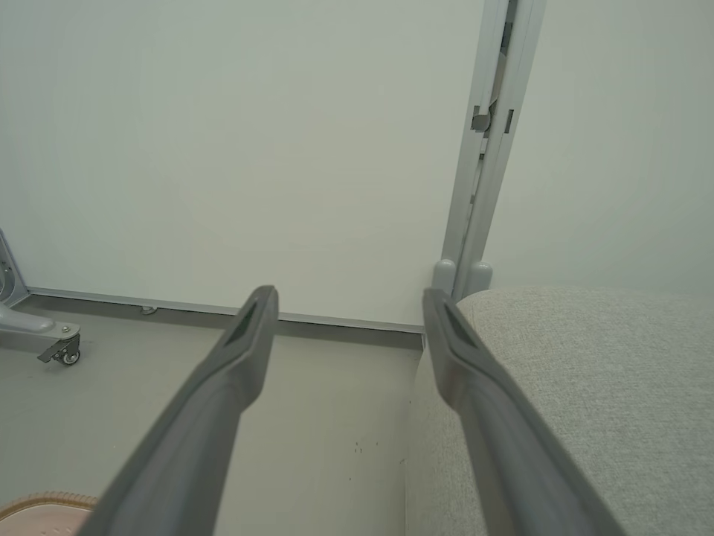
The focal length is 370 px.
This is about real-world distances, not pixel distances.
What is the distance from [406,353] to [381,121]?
0.474m

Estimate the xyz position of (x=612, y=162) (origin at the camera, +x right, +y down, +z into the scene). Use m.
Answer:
(0.399, -0.165, 0.583)

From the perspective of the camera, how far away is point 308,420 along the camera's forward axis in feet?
2.060

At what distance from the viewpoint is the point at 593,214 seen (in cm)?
62.3

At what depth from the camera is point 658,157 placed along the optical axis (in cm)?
57.3

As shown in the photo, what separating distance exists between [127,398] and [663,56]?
3.327 feet

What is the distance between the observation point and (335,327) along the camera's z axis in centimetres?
86.0

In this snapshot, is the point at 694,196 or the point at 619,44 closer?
the point at 619,44

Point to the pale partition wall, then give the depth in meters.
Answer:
(232, 148), 0.616 meters

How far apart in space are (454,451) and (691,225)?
0.624 meters

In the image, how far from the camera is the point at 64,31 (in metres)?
0.539

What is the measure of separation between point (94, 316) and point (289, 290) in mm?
514

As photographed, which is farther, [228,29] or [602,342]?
[228,29]

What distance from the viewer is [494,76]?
544 mm

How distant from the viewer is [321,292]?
0.738 metres

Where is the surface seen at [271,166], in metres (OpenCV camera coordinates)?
(-0.150, -0.177, 0.625)

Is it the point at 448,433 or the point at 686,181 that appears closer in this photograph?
the point at 448,433

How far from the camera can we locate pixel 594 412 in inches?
9.77
